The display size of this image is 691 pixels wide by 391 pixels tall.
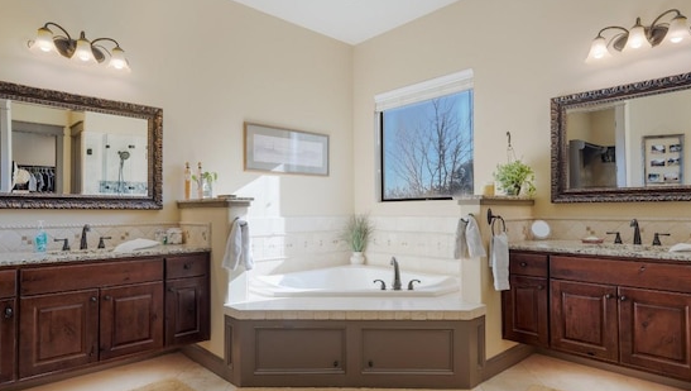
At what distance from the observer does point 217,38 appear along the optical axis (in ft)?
12.9

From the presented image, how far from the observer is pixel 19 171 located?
9.48 feet

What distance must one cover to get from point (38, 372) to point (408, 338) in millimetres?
2283

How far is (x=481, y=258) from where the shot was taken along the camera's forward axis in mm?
2949

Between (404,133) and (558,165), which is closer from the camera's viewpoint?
(558,165)

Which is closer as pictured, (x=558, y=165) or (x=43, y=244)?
(x=43, y=244)

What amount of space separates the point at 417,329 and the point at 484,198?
1.05m

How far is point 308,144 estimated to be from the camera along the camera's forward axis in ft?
14.9

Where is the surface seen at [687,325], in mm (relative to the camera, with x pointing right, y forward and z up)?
(1939, 2324, -738)

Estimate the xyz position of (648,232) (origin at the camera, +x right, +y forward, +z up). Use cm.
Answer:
(219, 299, -27)

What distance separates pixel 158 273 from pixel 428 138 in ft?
9.79

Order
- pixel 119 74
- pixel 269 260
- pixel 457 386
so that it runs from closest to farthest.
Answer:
pixel 457 386
pixel 119 74
pixel 269 260

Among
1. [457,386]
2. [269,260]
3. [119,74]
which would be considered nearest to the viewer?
[457,386]

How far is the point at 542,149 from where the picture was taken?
11.5ft

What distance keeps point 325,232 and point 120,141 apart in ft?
7.19

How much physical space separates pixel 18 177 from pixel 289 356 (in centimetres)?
226

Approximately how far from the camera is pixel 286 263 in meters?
4.20

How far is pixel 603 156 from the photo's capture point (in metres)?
3.21

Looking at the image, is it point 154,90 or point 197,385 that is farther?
point 154,90

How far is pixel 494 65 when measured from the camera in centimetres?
386

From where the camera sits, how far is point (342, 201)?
487 cm

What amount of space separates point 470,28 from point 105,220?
3660 millimetres

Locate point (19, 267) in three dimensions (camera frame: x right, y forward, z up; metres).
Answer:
(-1.91, 2.41, -0.42)
